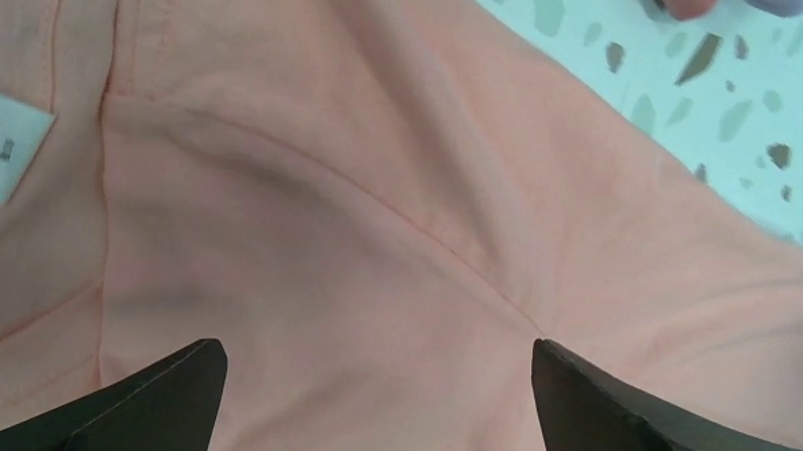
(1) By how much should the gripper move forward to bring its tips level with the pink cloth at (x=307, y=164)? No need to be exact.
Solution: Around 6 cm.
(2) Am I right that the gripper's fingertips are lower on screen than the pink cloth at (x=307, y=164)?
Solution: Yes.
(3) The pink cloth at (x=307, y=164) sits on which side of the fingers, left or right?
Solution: Left.
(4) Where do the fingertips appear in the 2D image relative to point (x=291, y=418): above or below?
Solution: Above.
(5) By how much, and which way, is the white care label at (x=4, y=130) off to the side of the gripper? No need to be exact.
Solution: 9 cm to the left.
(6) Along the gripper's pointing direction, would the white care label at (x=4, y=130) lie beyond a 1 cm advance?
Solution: Yes.
